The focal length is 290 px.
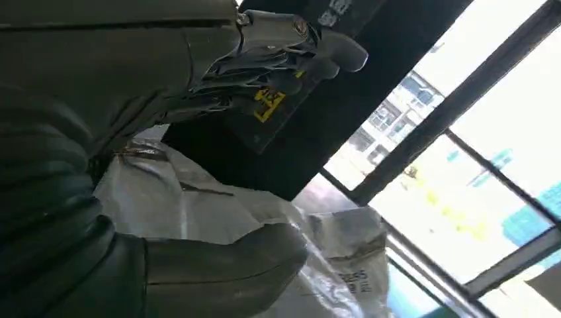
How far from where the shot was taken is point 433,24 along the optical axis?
183mm

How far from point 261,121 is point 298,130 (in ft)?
0.10

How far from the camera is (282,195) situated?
24.2 centimetres

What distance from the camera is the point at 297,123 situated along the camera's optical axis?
220 mm

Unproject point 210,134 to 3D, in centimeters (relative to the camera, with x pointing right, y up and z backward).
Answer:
(-6.6, 2.5, -24.4)

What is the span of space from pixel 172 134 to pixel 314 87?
0.14 metres

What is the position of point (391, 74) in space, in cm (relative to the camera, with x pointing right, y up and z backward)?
(7.2, 6.2, -19.6)

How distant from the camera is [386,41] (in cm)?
19.2

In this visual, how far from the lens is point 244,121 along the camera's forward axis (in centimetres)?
23.2

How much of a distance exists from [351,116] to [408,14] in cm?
7.5

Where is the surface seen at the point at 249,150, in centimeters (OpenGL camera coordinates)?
(-3.2, 1.2, -23.8)

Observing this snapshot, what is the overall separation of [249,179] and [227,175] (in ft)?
0.07

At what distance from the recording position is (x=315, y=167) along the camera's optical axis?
23.0cm

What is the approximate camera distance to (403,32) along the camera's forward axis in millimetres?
188

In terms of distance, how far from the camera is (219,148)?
0.805 ft

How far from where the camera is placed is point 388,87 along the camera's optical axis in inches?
7.84
